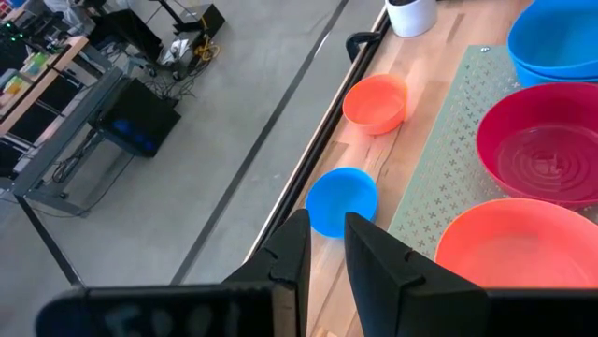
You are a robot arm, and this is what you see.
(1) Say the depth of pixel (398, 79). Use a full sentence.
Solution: Pixel (398, 79) appears at a camera distance of 54.8 cm.
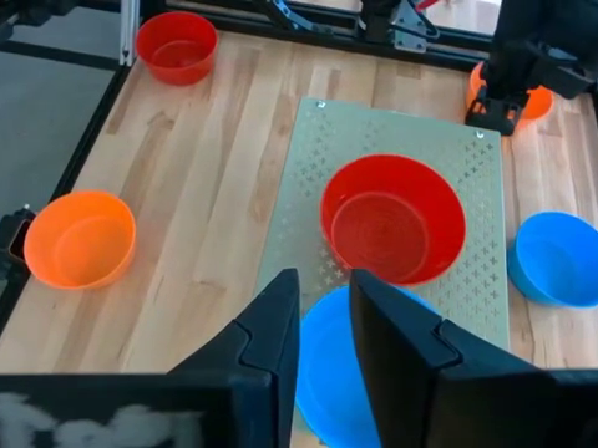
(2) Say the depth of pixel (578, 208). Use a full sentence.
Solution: Pixel (578, 208) appears at a camera distance of 56.0 cm.
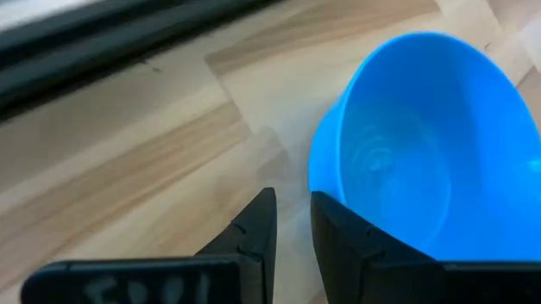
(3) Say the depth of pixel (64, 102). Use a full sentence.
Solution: Pixel (64, 102) appears at a camera distance of 11.2 cm.
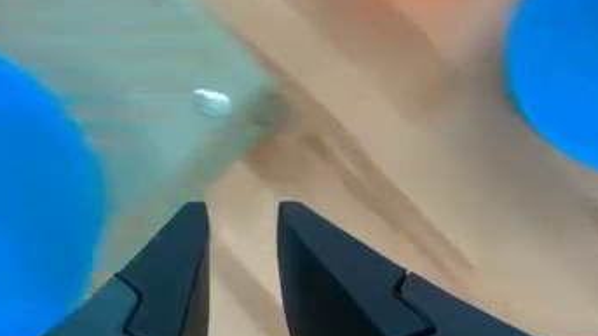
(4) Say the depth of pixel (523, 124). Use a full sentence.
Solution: Pixel (523, 124) appears at a camera distance of 35.3 cm.
